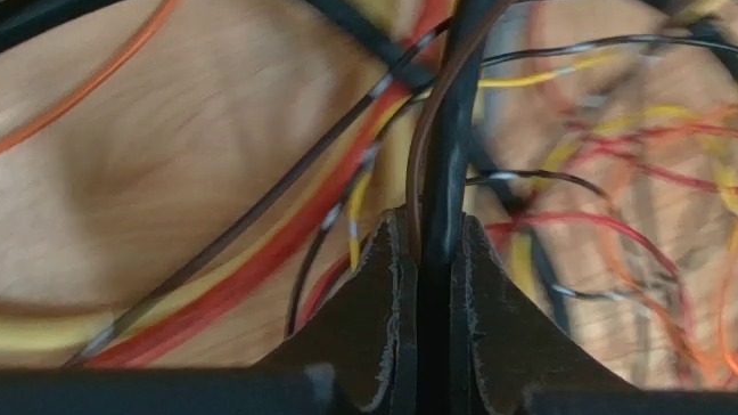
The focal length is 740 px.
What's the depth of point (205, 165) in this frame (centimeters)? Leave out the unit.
14.6
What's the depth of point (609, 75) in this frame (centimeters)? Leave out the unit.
17.3
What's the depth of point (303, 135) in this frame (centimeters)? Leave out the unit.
15.1
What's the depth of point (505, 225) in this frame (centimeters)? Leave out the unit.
17.1
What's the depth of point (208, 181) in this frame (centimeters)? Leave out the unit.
14.7
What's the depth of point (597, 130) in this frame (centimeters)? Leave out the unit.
17.5
